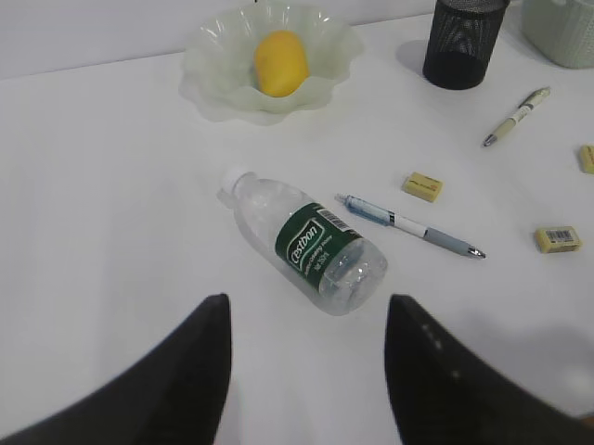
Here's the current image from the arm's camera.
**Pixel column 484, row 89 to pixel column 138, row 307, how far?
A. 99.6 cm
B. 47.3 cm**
B.

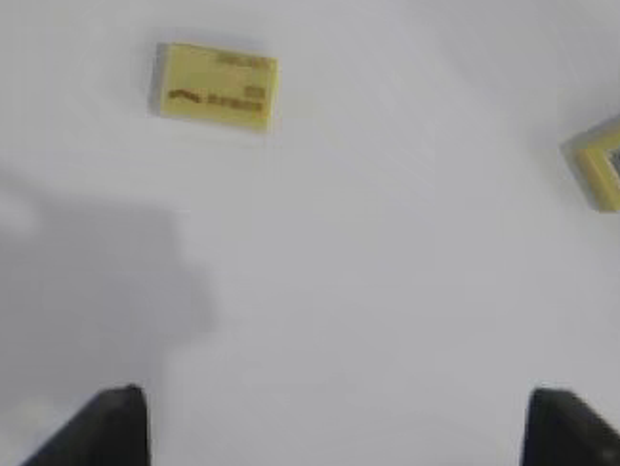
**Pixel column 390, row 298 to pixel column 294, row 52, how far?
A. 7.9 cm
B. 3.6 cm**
A.

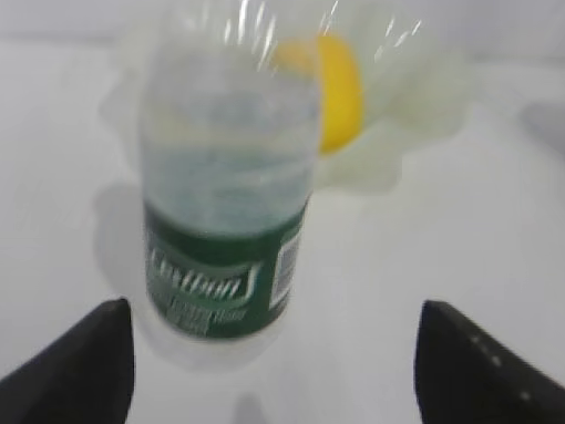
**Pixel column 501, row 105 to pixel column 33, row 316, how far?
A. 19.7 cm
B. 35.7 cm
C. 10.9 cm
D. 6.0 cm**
B.

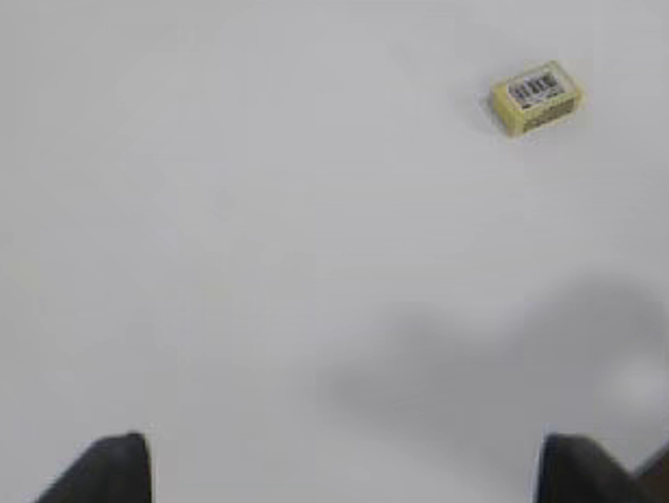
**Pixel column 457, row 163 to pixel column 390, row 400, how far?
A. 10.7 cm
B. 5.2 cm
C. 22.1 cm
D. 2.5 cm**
A.

